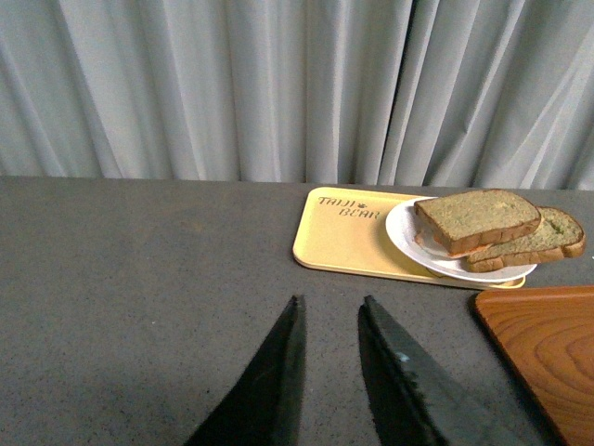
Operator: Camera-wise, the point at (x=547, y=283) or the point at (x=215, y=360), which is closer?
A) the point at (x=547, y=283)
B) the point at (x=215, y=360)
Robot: B) the point at (x=215, y=360)
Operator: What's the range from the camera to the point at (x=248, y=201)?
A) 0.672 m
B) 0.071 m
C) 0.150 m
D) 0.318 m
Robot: A) 0.672 m
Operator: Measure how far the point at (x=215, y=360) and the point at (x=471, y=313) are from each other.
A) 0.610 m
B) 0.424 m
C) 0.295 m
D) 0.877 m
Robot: C) 0.295 m
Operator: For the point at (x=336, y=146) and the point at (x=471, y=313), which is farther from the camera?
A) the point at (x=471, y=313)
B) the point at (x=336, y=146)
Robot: B) the point at (x=336, y=146)
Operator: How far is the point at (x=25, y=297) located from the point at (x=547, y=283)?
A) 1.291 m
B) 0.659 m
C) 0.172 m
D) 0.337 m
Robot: B) 0.659 m
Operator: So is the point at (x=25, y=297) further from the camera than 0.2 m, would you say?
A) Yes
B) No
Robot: A) Yes
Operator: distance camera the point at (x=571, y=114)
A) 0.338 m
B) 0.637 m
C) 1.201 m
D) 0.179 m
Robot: B) 0.637 m
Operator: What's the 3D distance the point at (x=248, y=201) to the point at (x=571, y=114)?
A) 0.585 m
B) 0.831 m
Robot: A) 0.585 m
